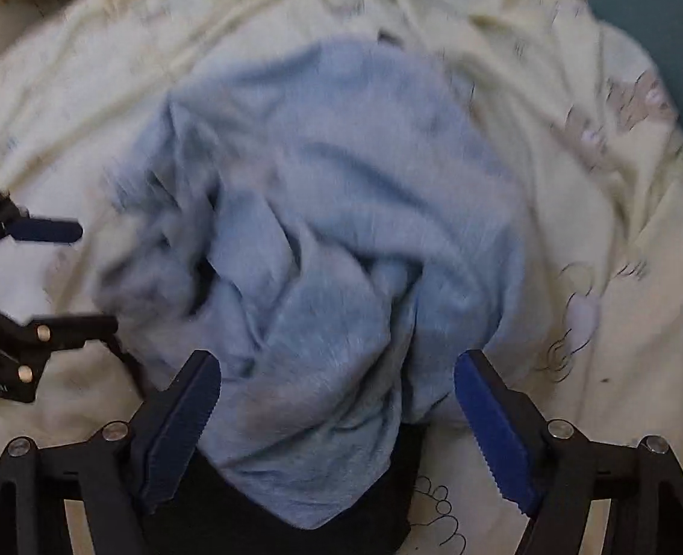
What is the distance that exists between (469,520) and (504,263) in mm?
123

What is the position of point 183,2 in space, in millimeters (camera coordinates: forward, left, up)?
(422, 244, 422)

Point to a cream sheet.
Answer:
(682,333)

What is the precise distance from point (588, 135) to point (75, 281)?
1.274ft

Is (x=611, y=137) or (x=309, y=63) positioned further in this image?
(x=309, y=63)

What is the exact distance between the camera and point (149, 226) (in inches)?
9.81

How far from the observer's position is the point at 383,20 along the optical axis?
298 millimetres

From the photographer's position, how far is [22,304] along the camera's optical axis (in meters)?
0.26

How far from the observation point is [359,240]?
151 mm

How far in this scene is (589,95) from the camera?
167 mm

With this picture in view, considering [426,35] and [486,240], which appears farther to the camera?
[426,35]

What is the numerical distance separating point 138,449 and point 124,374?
0.629 ft

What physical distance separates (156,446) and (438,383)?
11.2 centimetres

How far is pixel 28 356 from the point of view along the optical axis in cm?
14.0

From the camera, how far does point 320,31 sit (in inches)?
12.57

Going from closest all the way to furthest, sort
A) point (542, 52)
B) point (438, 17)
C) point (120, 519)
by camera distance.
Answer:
1. point (120, 519)
2. point (542, 52)
3. point (438, 17)

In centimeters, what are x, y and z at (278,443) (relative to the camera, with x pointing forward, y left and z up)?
(14.2, 2.5, -6.9)

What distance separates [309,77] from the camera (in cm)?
24.2
